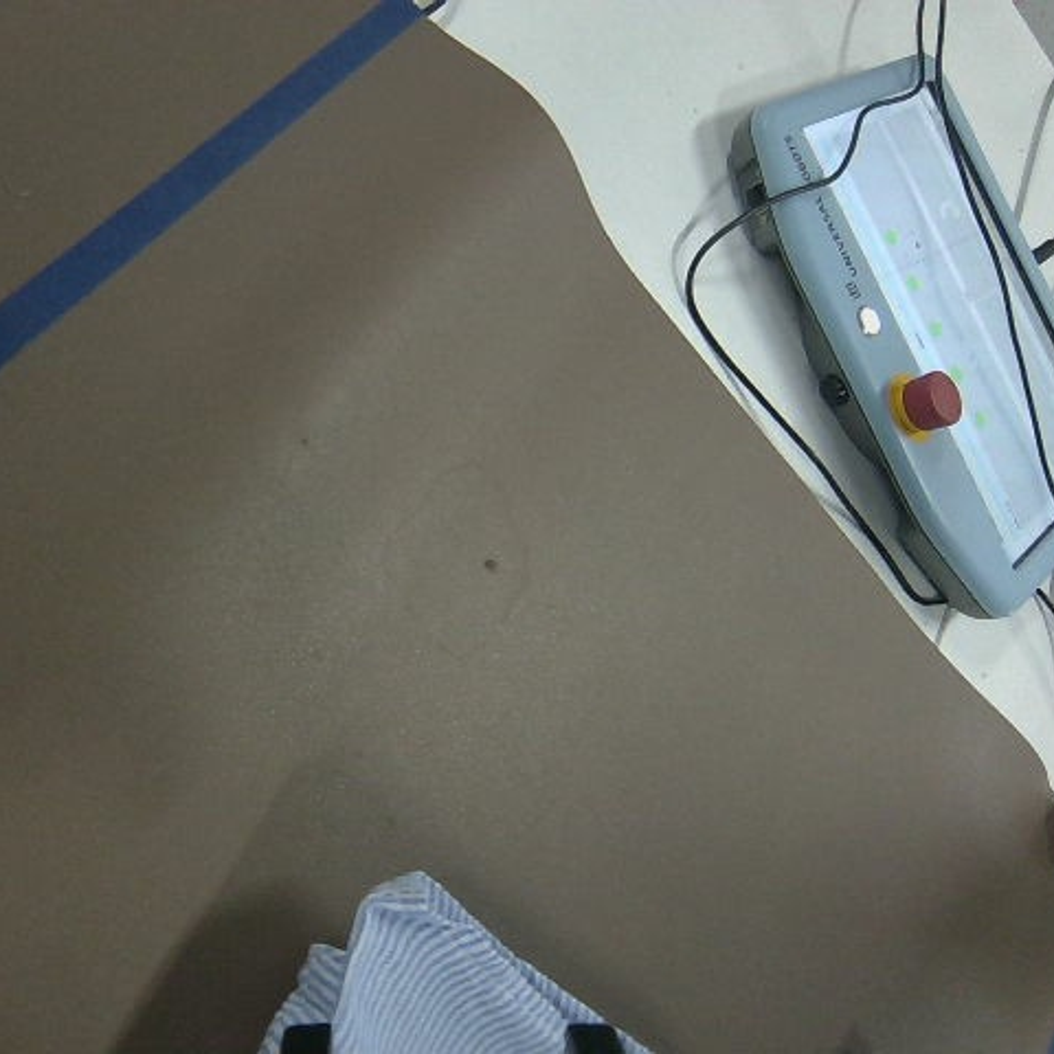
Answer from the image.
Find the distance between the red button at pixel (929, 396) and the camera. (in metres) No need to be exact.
0.50 metres
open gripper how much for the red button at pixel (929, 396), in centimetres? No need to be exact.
3 centimetres
